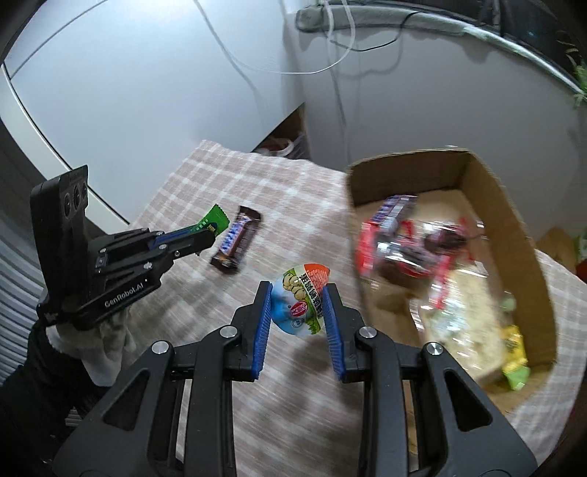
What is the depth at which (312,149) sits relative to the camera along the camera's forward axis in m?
0.844

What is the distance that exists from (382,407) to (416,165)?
234 millimetres

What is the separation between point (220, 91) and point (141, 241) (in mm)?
386

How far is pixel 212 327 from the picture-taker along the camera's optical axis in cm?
21.6

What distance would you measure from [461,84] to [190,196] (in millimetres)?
626

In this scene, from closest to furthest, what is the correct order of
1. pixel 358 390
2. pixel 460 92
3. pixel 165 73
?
pixel 358 390
pixel 165 73
pixel 460 92

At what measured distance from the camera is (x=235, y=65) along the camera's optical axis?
0.396 m

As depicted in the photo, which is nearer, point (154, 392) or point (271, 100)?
point (154, 392)

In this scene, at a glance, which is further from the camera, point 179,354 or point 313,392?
point 313,392

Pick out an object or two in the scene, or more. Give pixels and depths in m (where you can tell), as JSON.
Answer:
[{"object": "brown cardboard box", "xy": [520, 235]}, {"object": "round printed jelly cup", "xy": [302, 298], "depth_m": 0.114}]

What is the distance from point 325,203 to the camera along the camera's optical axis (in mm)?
269

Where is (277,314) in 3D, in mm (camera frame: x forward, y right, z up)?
(114, -9, -44)

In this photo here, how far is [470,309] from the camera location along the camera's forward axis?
134 millimetres

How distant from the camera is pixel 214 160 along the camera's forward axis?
0.362 meters

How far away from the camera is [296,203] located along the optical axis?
0.910ft

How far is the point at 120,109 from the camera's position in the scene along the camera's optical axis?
246mm

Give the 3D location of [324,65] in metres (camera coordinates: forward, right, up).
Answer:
(0.511, 0.084, 0.470)

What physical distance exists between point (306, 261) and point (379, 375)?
0.603 feet
